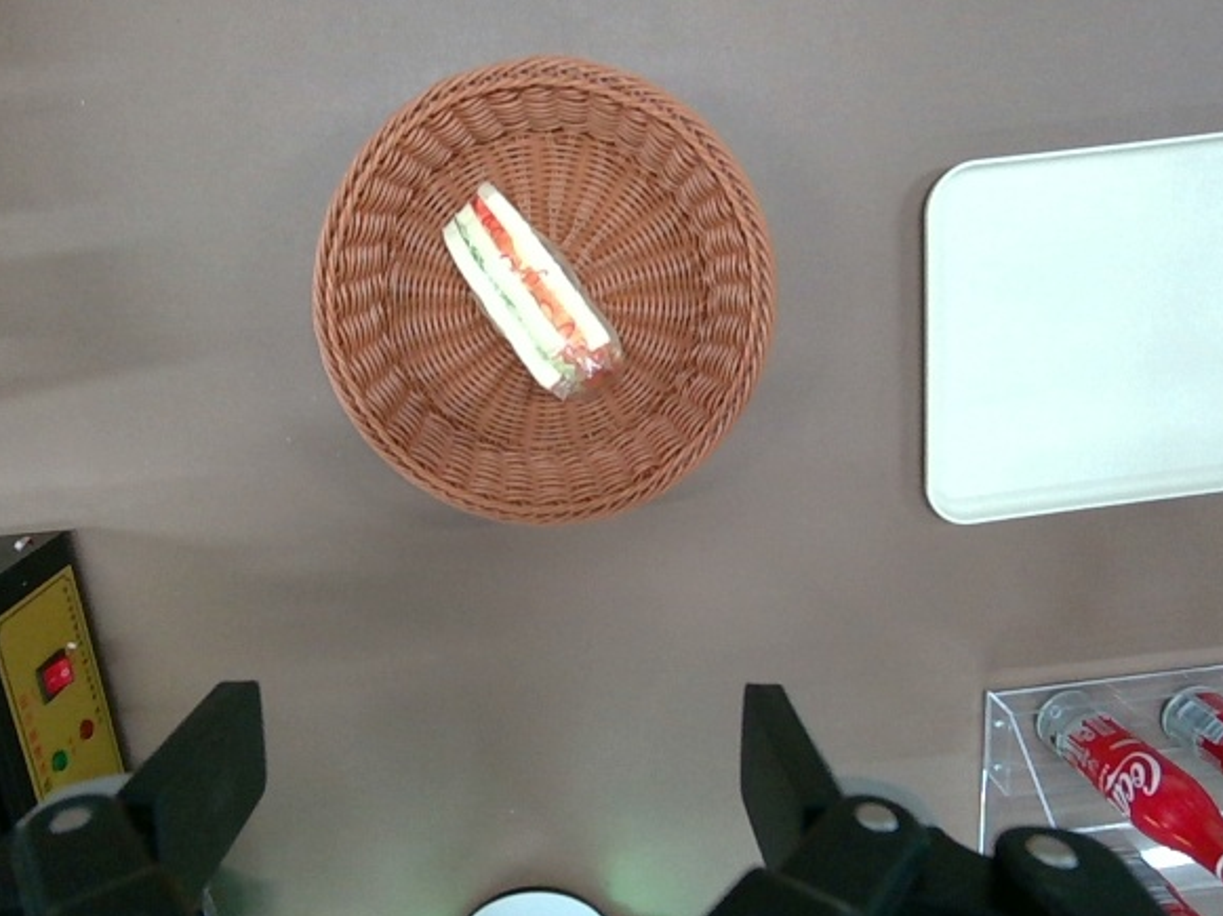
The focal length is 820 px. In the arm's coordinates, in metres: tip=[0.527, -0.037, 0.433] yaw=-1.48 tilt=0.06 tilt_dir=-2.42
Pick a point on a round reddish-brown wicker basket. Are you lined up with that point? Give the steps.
Round reddish-brown wicker basket: pixel (396, 340)
Where the gripper would land: (526, 381)
Error right in the picture ≈ -0.089 m
Error up in the picture ≈ 0.029 m
Picture right, in the arm's axes = (cos(yaw), sin(yaw)) = (cos(-1.48), sin(-1.48)) = (0.091, -0.996)
Picture up, in the arm's axes = (-sin(yaw), cos(yaw)) = (0.996, 0.091)
Move = error right × picture right + error up × picture up = -0.089 × (0.091, -0.996) + 0.029 × (0.996, 0.091) = (0.021, 0.091) m
Goal = tip + move = (0.527, -0.037) + (0.021, 0.091) = (0.548, 0.054) m
Distance to move = √(0.021² + 0.091²) = 0.093 m
Lined up (within 0.02 m)? 0.093 ≥ 0.02, so no
